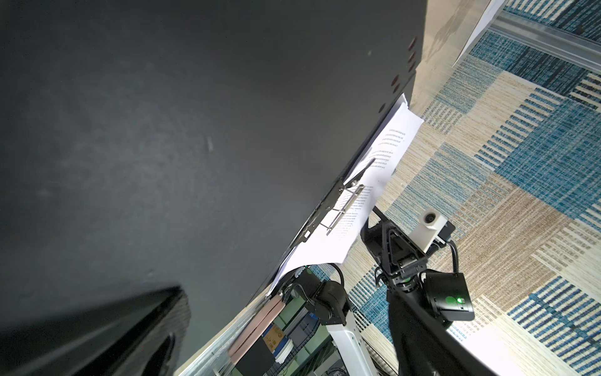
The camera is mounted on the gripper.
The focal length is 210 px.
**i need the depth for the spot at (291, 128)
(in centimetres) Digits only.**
7.8

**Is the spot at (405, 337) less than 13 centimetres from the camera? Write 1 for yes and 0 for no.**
1

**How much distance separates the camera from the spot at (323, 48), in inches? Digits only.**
2.5

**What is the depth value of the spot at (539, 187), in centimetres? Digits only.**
55.0

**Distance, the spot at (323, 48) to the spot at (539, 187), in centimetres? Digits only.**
80.5

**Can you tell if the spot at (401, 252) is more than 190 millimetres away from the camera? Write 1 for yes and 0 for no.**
1

